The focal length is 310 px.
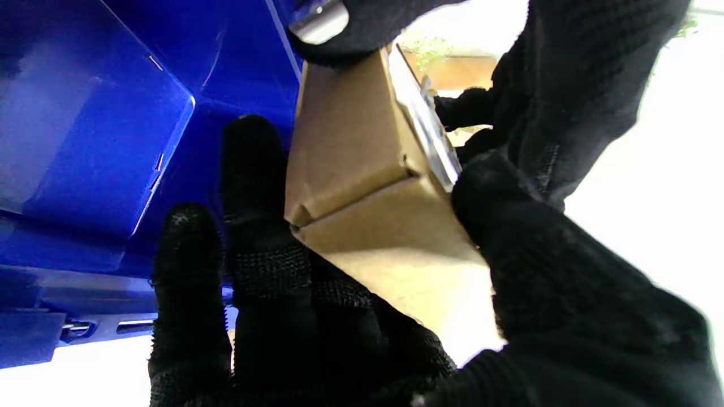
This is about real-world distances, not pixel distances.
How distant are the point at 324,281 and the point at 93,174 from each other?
235 millimetres

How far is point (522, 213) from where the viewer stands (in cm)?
6.4

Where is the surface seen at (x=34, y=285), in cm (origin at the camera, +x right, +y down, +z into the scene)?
(-9.8, 2.4, 9.2)

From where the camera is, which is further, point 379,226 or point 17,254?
point 17,254

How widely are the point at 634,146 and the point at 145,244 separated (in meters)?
0.893

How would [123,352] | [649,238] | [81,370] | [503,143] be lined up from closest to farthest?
[503,143] → [81,370] → [123,352] → [649,238]

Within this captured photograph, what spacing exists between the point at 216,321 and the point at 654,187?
814 millimetres

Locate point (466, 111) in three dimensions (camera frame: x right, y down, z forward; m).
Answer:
(0.064, -0.055, 0.176)

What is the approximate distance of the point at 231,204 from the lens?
8.6 cm

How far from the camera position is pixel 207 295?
10.1 centimetres

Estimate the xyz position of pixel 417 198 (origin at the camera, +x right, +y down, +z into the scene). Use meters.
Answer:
(0.013, -0.002, 0.066)

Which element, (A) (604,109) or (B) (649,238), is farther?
(B) (649,238)

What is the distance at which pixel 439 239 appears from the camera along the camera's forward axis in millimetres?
76

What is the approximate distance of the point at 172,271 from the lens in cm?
9.5

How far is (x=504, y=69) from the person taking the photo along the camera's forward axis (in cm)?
16.0

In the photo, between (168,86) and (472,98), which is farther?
(168,86)

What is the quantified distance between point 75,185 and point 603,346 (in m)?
0.298

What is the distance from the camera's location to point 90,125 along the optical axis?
0.219 metres

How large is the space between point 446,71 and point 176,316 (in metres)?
0.949

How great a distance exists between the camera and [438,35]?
0.951 meters

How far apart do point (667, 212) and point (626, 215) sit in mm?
68

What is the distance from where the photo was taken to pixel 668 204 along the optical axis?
1.898 feet

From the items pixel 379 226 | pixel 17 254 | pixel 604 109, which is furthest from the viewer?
pixel 17 254
